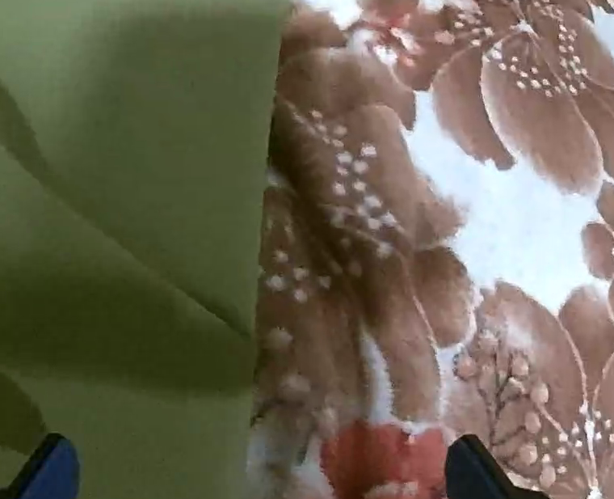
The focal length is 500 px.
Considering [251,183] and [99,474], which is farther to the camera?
[251,183]

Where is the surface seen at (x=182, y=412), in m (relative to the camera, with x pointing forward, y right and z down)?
(0.144, -0.039, 0.050)

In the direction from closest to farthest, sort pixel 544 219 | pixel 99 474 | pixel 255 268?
pixel 99 474, pixel 255 268, pixel 544 219

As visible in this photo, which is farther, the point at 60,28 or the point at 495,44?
the point at 495,44

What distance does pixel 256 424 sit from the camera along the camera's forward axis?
174mm

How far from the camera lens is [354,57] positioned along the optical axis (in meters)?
0.233

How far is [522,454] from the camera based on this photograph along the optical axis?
0.196 meters

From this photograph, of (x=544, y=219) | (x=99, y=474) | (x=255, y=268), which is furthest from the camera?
(x=544, y=219)

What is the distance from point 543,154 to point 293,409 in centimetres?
19.2

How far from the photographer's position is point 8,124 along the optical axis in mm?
157

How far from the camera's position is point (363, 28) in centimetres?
23.8

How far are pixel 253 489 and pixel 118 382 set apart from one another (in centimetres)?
6.9

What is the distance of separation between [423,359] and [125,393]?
0.117 m

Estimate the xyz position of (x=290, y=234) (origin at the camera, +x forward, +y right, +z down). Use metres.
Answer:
(0.197, -0.007, -0.006)

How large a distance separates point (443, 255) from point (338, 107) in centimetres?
8.1

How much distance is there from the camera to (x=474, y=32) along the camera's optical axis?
0.261 m

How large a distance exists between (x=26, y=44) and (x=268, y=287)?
0.482 feet

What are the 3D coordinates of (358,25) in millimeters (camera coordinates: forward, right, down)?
(238, 28, -117)

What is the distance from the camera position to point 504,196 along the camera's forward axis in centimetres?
23.4

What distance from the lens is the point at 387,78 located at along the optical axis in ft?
0.770

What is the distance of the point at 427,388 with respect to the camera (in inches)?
7.40

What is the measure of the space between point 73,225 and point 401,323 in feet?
0.425

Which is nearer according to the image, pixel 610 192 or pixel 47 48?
pixel 47 48
